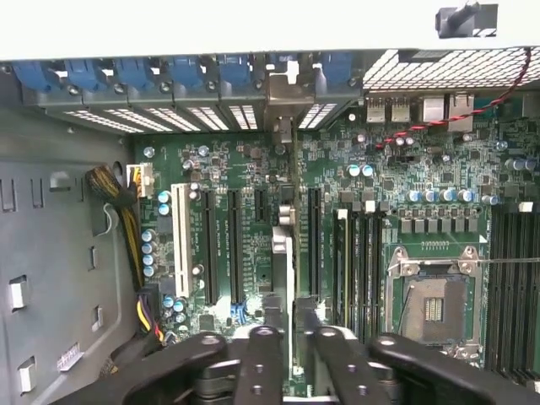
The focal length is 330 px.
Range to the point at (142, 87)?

The depth is 140 mm.

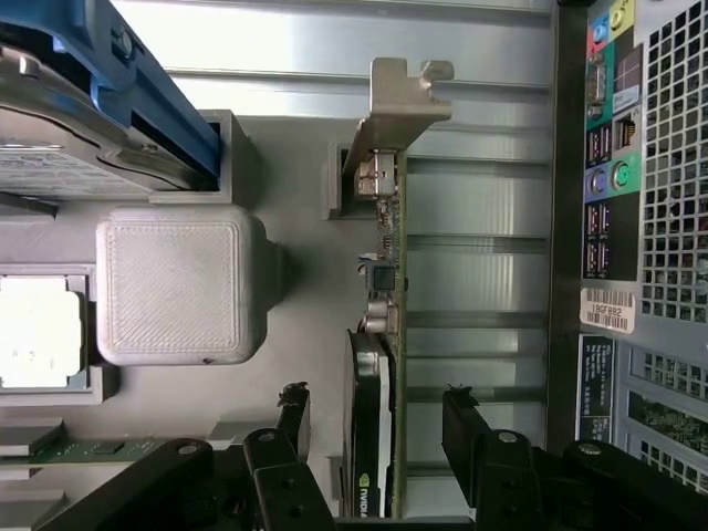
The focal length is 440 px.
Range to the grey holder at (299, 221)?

The depth is 219 mm.

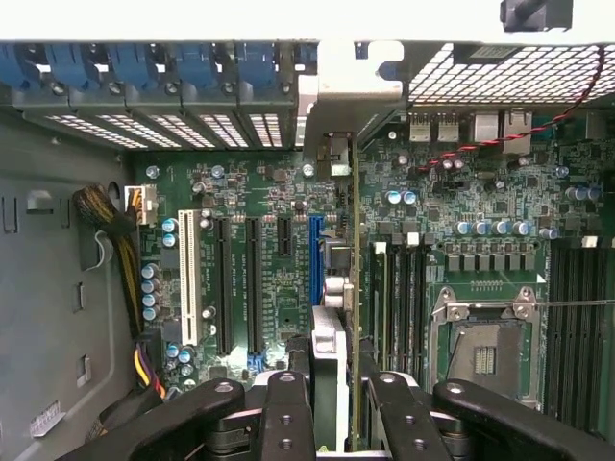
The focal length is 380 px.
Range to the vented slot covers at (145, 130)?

The depth is 179 mm.

